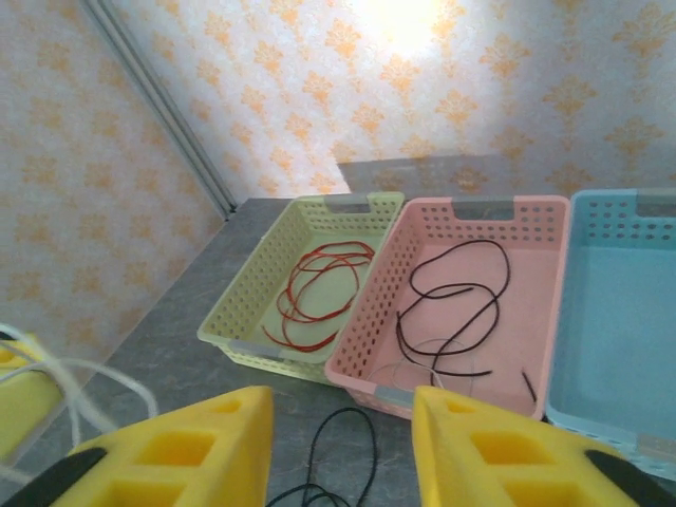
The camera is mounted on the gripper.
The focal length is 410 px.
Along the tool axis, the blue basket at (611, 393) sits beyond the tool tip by 22.6 centimetres.
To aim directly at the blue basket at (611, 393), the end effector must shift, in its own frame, down.
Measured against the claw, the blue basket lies right.
